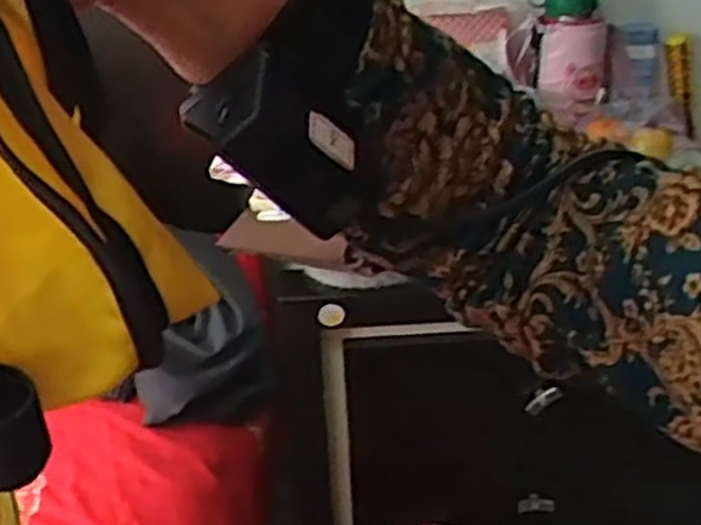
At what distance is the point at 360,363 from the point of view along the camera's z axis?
95.1 centimetres

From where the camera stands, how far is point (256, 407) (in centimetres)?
103.8

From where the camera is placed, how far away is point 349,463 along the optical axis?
103.6cm

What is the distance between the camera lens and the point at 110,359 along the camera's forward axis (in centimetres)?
27.5

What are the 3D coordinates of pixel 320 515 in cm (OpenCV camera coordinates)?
(-4.0, 33.1, 116.4)

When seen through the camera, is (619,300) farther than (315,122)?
Yes

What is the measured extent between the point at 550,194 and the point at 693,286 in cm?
6.6

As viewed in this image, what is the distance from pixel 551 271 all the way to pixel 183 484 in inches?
24.92

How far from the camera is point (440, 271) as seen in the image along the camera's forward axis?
369mm

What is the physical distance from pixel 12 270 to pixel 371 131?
12.9 cm

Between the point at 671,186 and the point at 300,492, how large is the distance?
895 millimetres

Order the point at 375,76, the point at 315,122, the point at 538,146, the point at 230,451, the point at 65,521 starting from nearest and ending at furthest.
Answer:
the point at 315,122
the point at 375,76
the point at 538,146
the point at 65,521
the point at 230,451

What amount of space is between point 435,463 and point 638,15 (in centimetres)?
62.4

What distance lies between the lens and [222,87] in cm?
25.8

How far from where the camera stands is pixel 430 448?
1.019 metres

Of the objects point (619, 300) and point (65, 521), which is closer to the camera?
point (619, 300)

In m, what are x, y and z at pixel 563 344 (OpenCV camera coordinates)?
(0.084, 0.032, 0.354)

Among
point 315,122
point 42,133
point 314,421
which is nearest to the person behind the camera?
point 42,133

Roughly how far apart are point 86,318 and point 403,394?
735 mm

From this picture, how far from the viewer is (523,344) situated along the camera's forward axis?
0.373m

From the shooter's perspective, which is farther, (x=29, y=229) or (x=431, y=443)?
(x=431, y=443)

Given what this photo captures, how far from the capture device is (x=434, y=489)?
3.437 ft

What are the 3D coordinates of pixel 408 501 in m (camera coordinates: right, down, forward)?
(0.068, 0.282, 1.056)
